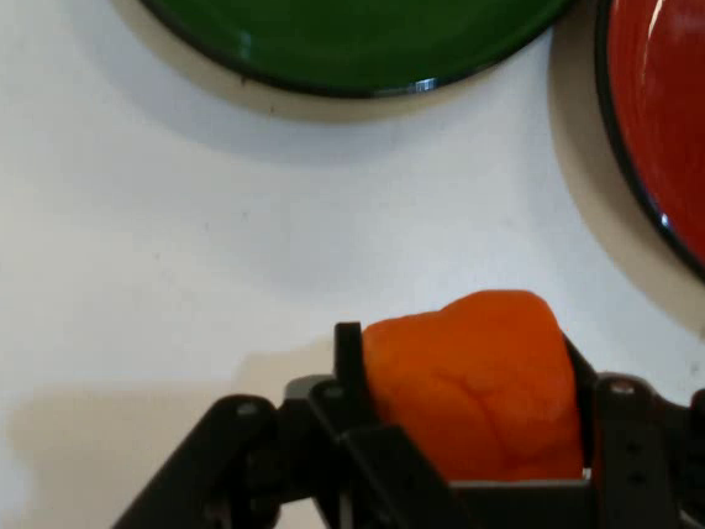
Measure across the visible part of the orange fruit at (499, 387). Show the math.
True span ≈ 3.9 cm
Edge pixels: (375, 401), (575, 380)
Apparent span = √((575 - 375)² + (401 - 380)²) = 201 px
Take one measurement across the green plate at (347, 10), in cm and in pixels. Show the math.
True span ≈ 15.7 cm
Edge pixels: (157, 17), (556, 17)
Apparent span = 556 - 157 = 399 px
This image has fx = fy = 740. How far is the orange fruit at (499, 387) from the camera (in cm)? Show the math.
Distance = focal length · true span / apparent span = 740 · 3.9 / 201 = 14.4 cm
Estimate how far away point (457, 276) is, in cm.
31.0
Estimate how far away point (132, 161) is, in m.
0.319
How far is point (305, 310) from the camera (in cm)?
30.6
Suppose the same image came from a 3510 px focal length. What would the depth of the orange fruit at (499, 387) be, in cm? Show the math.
Distance = focal length · true span / apparent span = 3510 · 3.9 / 201 = 68.1 cm
